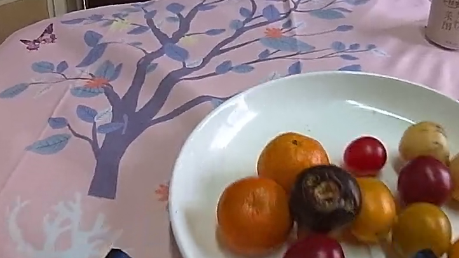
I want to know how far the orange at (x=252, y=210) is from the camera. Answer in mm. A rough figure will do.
213
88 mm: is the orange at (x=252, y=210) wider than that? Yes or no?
No.
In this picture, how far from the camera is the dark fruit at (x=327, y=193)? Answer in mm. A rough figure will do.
207
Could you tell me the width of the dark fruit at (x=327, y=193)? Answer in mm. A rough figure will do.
38
